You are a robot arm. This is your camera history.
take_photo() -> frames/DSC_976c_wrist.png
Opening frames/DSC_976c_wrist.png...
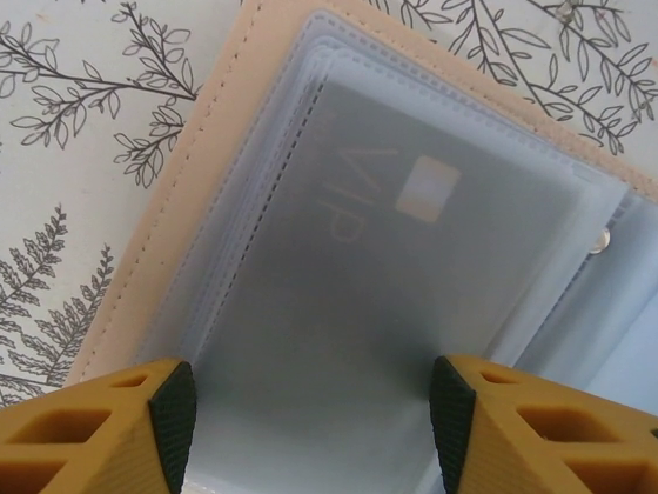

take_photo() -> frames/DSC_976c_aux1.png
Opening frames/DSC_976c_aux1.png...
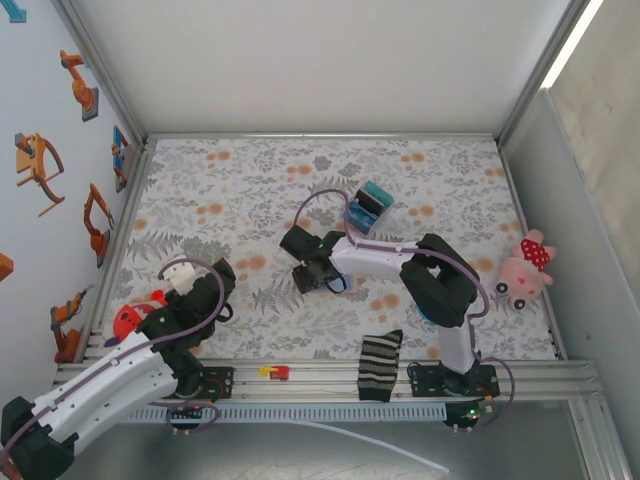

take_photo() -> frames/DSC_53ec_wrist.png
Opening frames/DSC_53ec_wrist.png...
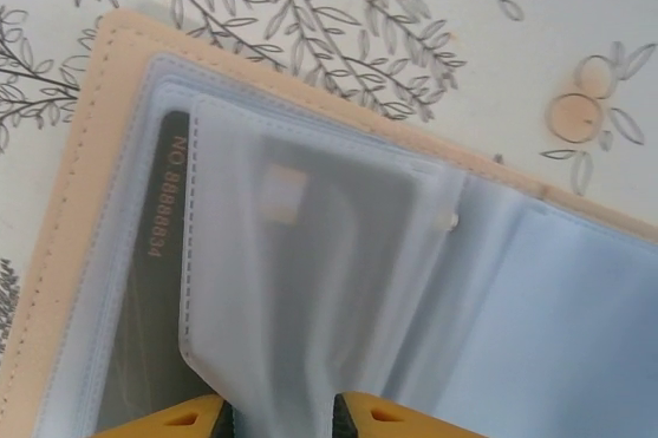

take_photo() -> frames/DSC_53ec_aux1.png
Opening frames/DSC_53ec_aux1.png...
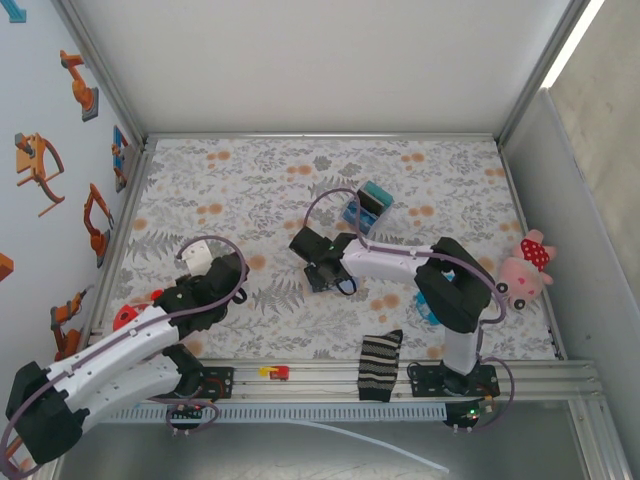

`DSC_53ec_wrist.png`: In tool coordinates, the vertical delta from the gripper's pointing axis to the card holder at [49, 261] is 2.3 cm up.
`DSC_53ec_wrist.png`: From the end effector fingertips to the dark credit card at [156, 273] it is 4.1 cm.
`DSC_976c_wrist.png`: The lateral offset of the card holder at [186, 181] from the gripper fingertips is 2.6 cm left.
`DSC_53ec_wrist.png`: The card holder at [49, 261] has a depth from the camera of 10.5 cm.
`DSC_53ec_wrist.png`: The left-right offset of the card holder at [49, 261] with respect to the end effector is 5.3 cm left.
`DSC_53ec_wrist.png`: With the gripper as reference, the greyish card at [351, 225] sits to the right.
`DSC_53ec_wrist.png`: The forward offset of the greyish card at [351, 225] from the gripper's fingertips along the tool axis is 2.6 cm.
